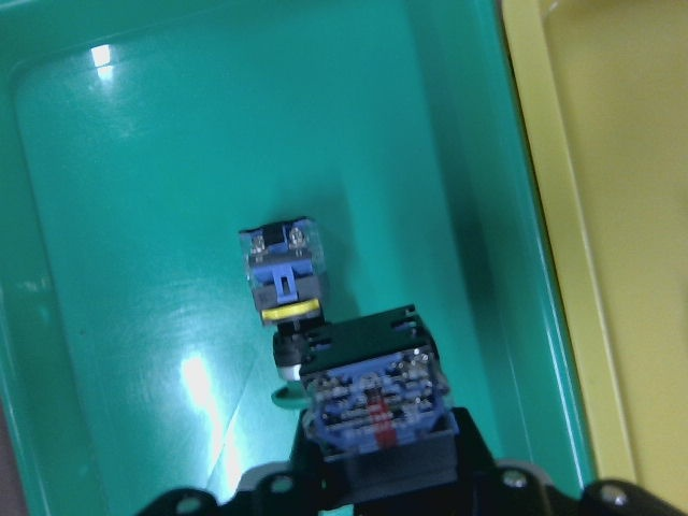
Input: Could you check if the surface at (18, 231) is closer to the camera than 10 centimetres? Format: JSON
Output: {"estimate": false}
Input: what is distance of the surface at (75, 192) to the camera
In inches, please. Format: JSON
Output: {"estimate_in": 9.2}
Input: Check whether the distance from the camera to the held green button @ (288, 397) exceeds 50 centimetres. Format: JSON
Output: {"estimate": false}
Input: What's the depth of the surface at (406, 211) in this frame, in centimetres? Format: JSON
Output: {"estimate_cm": 22.5}
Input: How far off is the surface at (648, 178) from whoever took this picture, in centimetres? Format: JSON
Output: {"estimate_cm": 21.7}
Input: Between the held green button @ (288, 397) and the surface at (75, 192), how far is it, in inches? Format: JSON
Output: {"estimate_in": 5.4}
